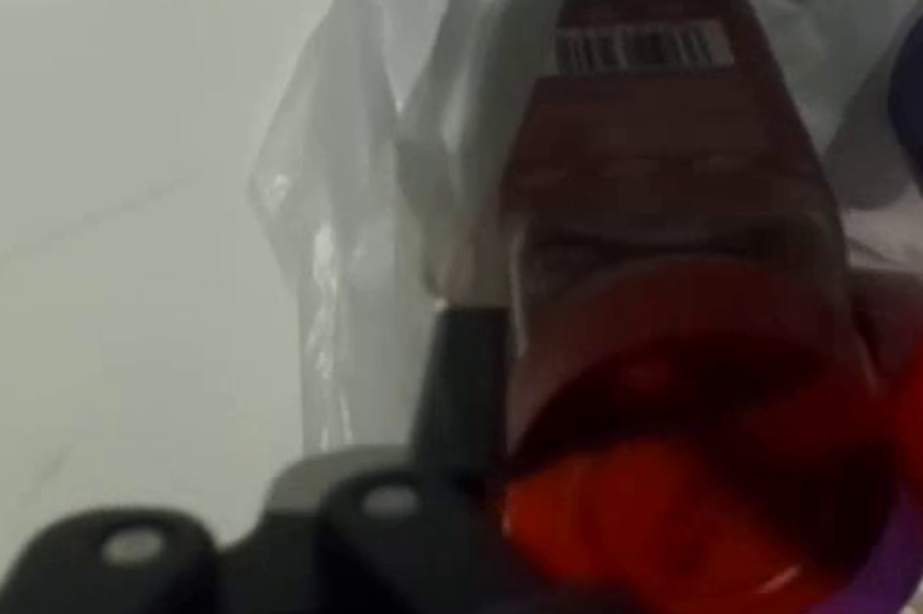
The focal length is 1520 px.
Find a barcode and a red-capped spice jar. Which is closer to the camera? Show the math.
Barcode: pixel (646, 44), depth: about 22.7 cm
Red-capped spice jar: pixel (702, 490), depth: about 17.5 cm
Compare the depths: 17.5 < 22.7
Closer to the camera: red-capped spice jar
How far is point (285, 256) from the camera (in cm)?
27.5
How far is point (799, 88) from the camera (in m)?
0.258
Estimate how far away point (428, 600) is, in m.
0.105
